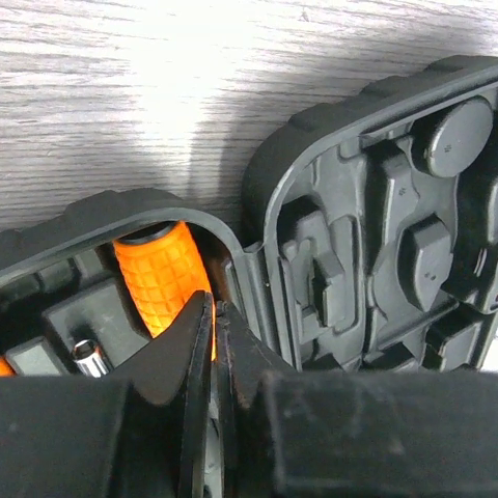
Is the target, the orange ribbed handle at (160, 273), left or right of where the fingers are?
left
